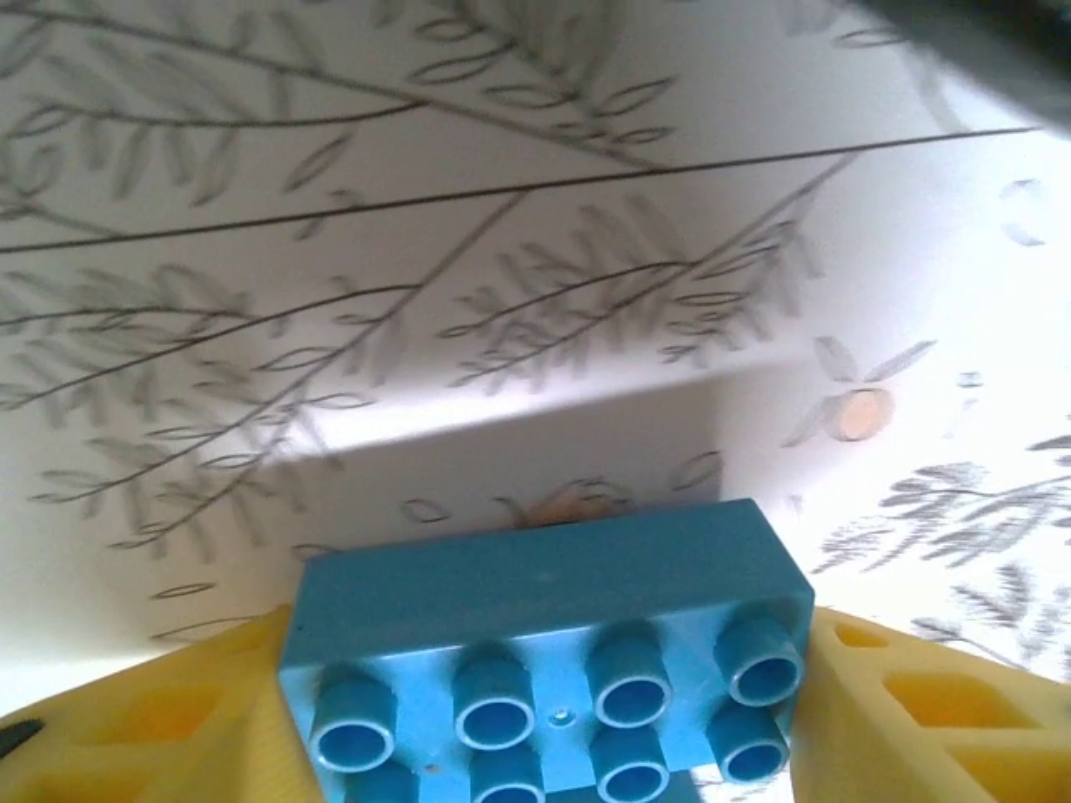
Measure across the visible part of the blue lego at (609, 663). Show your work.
Physical size ≈ 6.4 cm
Edge pixels: (288, 705), (806, 638)
Size in pixels = sqrt((806 - 288)^2 + (705 - 638)^2) = 522 px
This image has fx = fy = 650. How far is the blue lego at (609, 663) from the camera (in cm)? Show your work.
Depth = focal length * physical size / size in pixels = 650 * 6.4 / 522 = 8.0 cm
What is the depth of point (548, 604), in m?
0.077
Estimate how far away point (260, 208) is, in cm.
6.7
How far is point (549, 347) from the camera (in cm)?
8.1
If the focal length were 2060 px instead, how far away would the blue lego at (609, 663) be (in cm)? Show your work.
Depth = focal length * physical size / size in pixels = 2060 * 6.4 / 522 = 25.3 cm
